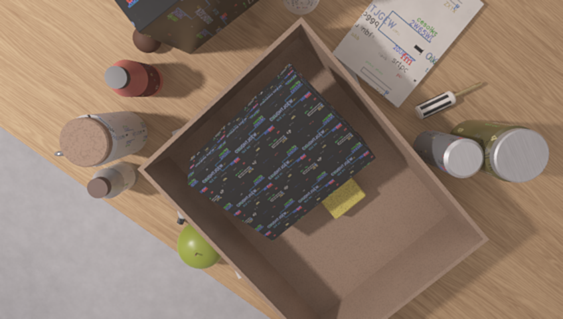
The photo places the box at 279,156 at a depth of 51.4 centimeters.
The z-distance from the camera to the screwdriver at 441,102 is 60.6 centimeters.
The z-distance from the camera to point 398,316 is 69.2 centimeters.
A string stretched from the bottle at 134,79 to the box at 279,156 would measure 22.7 centimeters.
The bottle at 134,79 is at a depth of 53.2 centimeters.
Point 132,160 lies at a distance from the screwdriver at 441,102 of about 51.3 centimeters.
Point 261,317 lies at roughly 152.3 centimeters from the camera.
